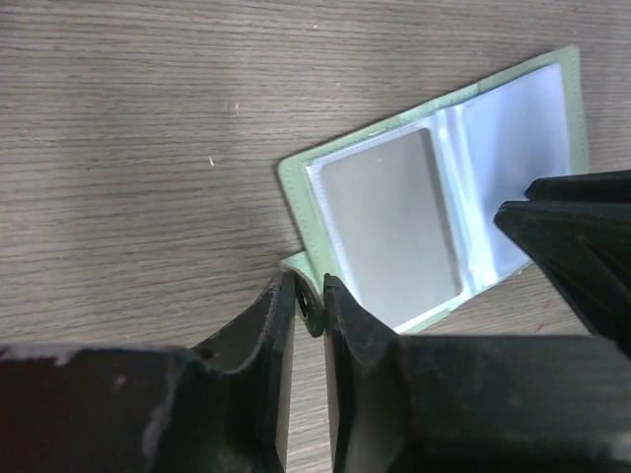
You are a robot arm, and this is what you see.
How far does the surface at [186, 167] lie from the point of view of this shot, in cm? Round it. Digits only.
15

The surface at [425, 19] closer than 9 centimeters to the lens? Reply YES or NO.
NO

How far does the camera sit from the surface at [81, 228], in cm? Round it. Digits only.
14

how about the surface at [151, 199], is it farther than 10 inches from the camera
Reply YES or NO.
NO

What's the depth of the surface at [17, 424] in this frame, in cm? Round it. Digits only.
3

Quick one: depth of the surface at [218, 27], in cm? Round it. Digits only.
14

